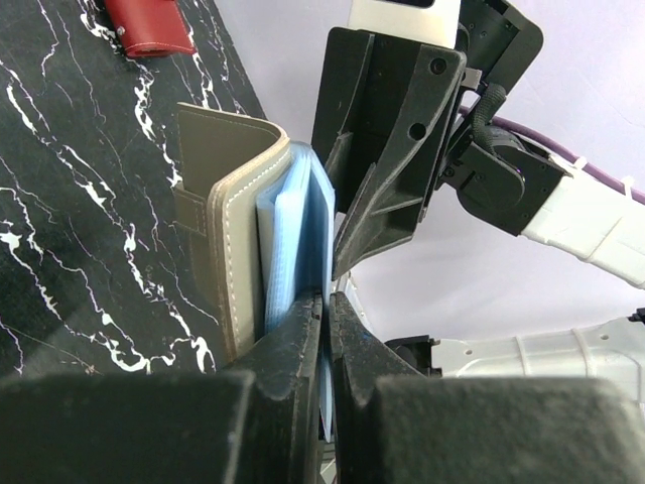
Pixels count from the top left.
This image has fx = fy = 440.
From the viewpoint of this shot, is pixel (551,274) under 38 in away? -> yes
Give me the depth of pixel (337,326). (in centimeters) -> It's about 10.6 cm away.
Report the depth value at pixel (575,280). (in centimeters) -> 66.2 cm from the camera.
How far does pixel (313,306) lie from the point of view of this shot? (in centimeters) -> It's roughly 12.1 cm from the lens.
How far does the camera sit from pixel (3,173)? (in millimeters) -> It's 226 mm away.
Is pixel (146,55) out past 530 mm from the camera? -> no
